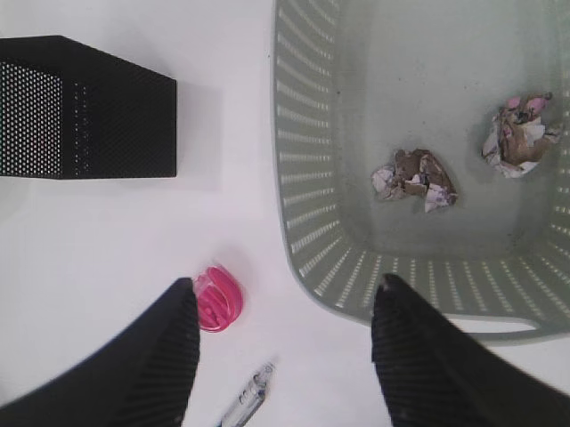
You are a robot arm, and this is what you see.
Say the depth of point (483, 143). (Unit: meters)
Point (483, 143) has a depth from the camera of 0.27 m.

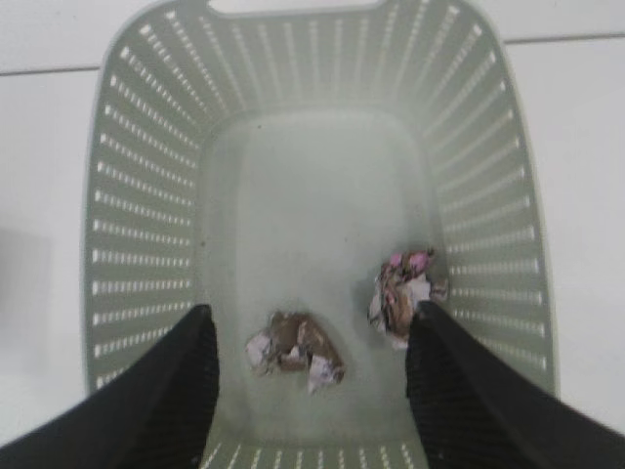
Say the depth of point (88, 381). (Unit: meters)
Point (88, 381) has a depth from the camera of 0.16 m.

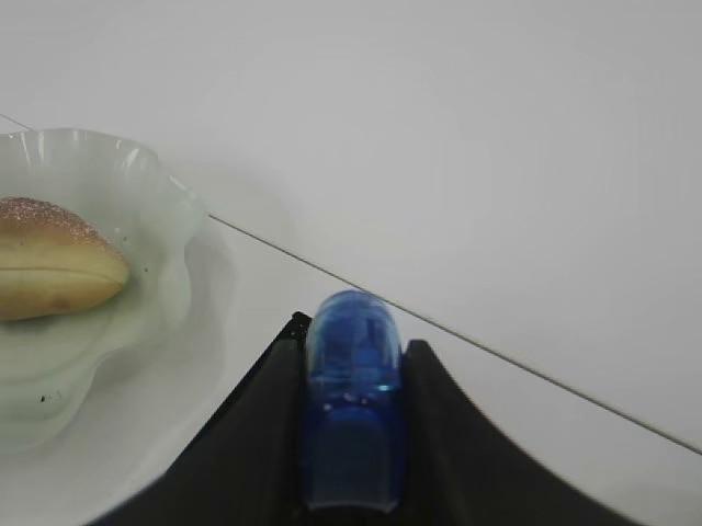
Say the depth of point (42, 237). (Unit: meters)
Point (42, 237) has a depth from the camera of 0.32 m.

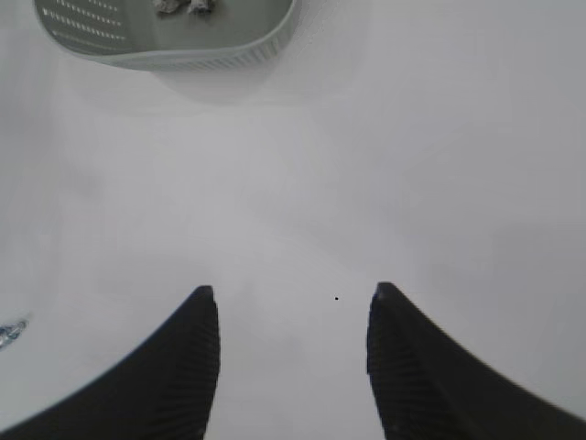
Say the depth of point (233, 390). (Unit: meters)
Point (233, 390) has a depth from the camera of 0.35 m.

